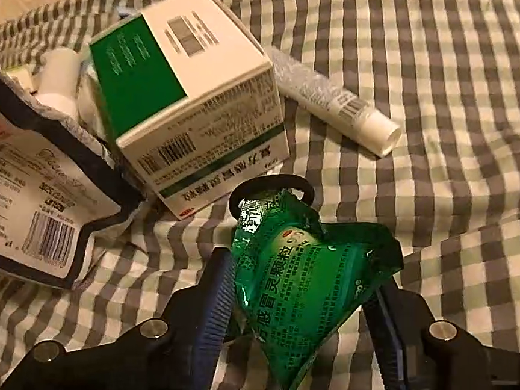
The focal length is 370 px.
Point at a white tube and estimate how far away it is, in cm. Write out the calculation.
Position in the image: (335, 102)
Opposite edges: (317, 117), (337, 85)
Size in the image = sqrt((337 - 317)**2 + (117 - 85)**2) = 38 px
Physical size ~ 1.9 cm
Depth = focal length * physical size / size in the image = 370 * 1.9 / 38 = 18.5 cm
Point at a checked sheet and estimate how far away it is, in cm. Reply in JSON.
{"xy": [510, 180], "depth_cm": 14.9}
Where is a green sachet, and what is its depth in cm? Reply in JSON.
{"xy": [305, 271], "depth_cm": 10.1}
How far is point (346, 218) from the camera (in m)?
0.156
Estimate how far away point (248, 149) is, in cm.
16.8
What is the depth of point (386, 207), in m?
0.155
